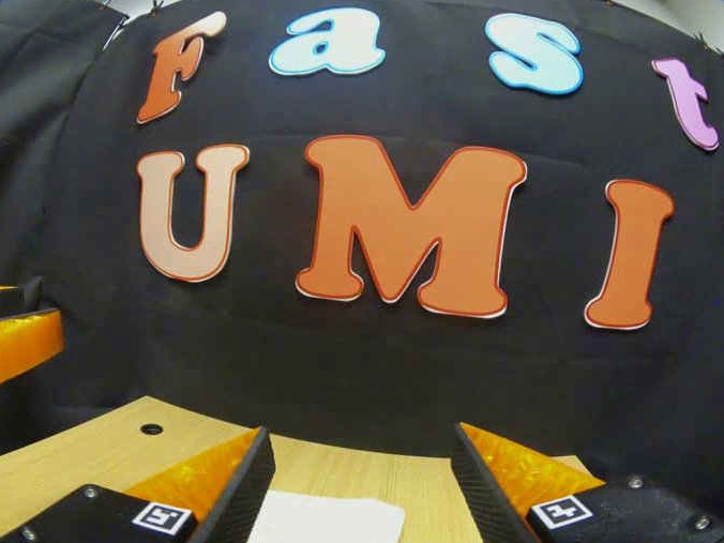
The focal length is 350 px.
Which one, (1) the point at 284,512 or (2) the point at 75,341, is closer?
(1) the point at 284,512

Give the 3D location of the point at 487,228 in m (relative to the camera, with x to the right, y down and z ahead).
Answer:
(0.194, -0.076, 0.502)

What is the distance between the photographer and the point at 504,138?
1.591ft

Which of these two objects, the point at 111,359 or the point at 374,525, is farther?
the point at 111,359

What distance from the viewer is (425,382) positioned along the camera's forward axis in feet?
1.882

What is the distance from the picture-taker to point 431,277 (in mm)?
527

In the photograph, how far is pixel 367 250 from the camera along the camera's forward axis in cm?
53.8

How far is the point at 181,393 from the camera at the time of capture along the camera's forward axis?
2.183 feet

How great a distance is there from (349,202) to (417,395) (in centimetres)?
40.0

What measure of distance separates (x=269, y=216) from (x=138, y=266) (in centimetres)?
34.3

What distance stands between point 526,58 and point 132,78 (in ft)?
2.869

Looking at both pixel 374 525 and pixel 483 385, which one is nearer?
pixel 374 525

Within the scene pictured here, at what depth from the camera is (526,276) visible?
1.695 ft

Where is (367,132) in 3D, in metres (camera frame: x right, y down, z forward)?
(0.011, -0.258, 0.518)

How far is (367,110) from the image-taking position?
0.513 meters

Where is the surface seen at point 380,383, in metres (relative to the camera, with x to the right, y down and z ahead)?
(0.035, 0.230, 0.587)

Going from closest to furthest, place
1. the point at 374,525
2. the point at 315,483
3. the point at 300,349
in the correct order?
the point at 374,525 < the point at 315,483 < the point at 300,349

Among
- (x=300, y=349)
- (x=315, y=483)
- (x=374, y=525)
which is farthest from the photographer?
(x=300, y=349)

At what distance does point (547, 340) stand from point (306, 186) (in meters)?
0.513

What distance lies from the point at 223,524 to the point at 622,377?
739 millimetres

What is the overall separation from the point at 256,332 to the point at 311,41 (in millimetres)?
636

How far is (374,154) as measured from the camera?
0.513 meters

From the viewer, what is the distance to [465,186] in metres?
0.498
